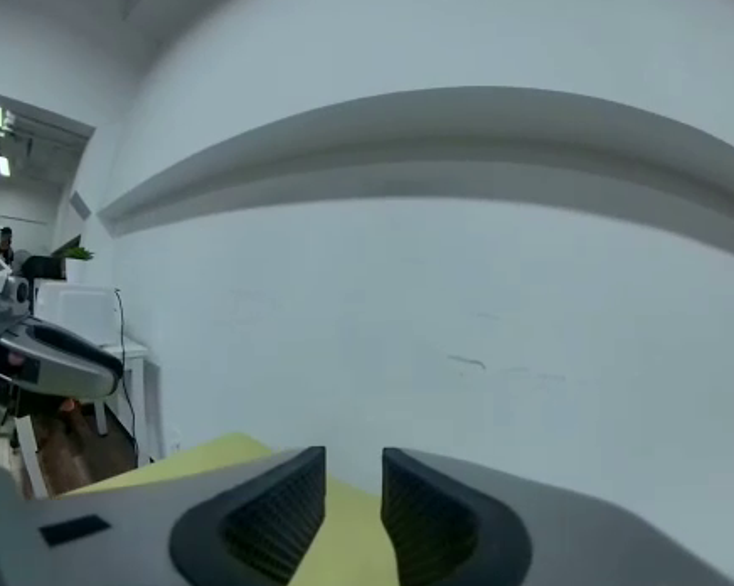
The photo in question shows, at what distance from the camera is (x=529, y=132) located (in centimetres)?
45.3

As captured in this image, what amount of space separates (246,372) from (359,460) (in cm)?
42.3

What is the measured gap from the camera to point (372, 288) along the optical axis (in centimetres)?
58.1

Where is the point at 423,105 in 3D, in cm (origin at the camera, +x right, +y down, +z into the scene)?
(11.5, -38.2, 45.4)

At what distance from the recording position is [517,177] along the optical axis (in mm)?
487

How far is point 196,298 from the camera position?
33.08 inches

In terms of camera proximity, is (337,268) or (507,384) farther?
(337,268)

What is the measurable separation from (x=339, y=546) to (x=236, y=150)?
0.95m

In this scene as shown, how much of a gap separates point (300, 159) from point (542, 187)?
63.8cm

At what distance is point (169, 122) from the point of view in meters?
0.82

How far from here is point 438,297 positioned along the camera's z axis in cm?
52.4

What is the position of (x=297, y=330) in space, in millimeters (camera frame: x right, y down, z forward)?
(-184, 99, 647)

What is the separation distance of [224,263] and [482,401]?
2.788ft

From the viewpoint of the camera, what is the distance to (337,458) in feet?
1.85

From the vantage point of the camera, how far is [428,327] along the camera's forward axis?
52.4 centimetres

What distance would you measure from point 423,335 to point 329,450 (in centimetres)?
38.5

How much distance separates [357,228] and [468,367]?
406mm

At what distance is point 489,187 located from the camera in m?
0.51

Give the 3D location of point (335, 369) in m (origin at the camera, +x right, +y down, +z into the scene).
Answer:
(-0.075, 0.186, 0.594)

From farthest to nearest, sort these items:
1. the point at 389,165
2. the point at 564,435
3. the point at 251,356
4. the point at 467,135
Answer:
the point at 251,356, the point at 389,165, the point at 467,135, the point at 564,435

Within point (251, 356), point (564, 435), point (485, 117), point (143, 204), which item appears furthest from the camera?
point (143, 204)

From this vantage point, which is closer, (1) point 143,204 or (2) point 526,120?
(2) point 526,120

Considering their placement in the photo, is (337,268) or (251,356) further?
(251,356)
